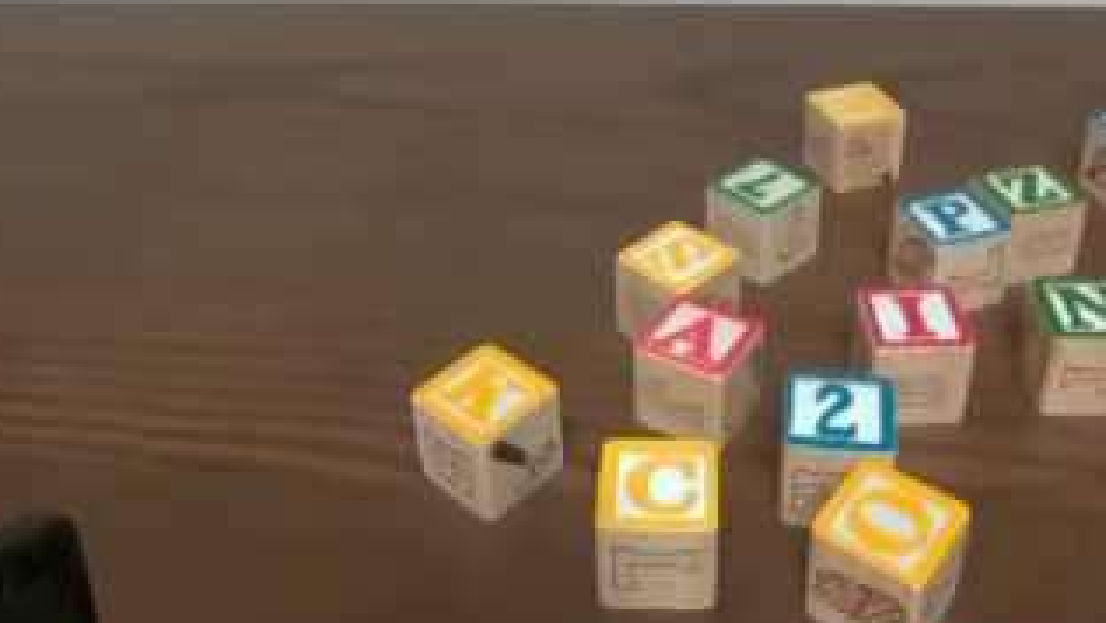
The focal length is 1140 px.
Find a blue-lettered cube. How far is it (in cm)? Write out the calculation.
Location: (841, 407)
Edges: (782, 448), (897, 448)
Size in the image = 897 - 782 = 115 px
Real size ~ 2.9 cm
Distance = focal length * real size / size in the image = 1140 * 2.9 / 115 = 28.7 cm
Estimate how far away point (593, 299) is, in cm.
39.4
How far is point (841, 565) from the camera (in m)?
0.266
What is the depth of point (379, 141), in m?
0.496
